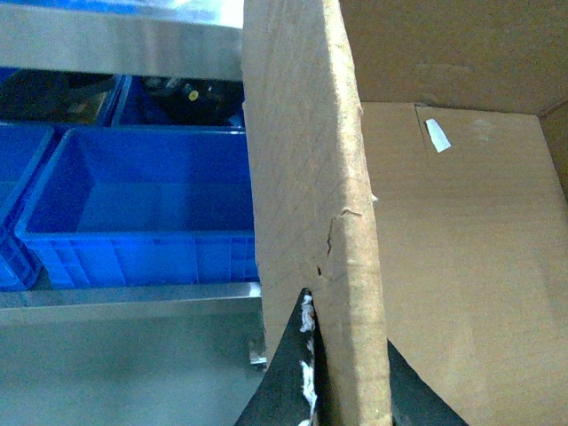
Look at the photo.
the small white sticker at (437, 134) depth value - 32.3 centimetres
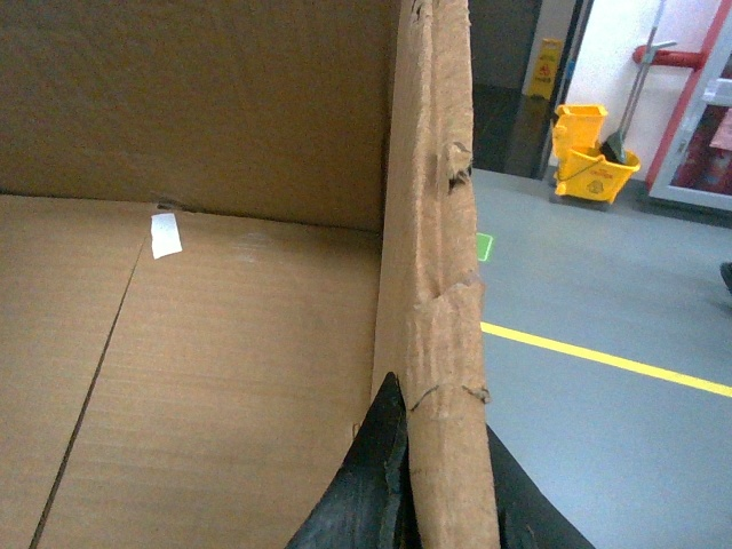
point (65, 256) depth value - 27.9 centimetres
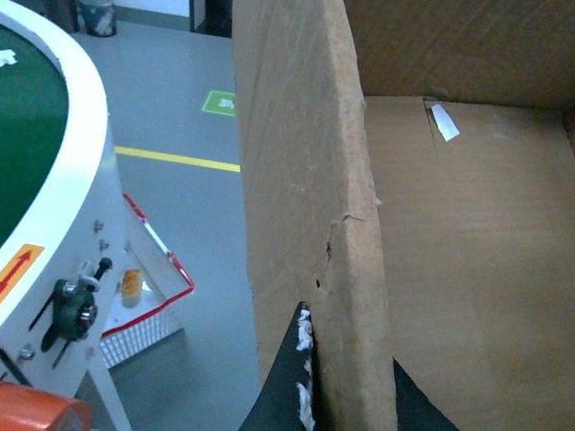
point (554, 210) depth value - 31.9 centimetres
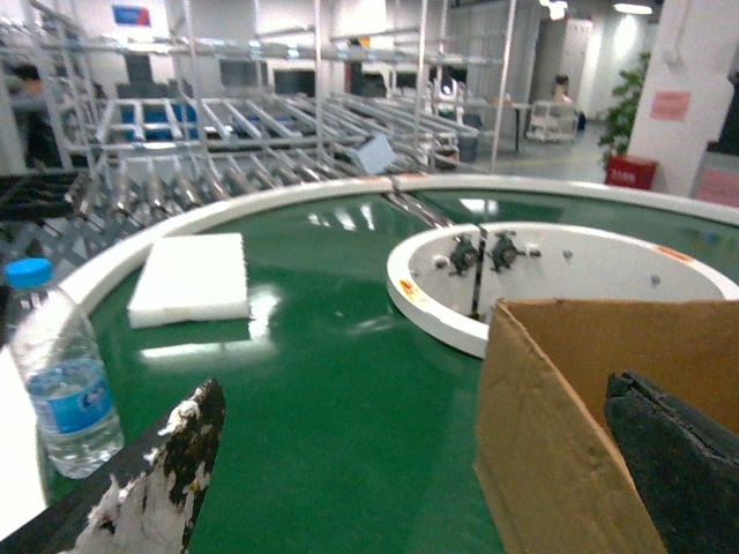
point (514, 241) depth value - 108.5 centimetres
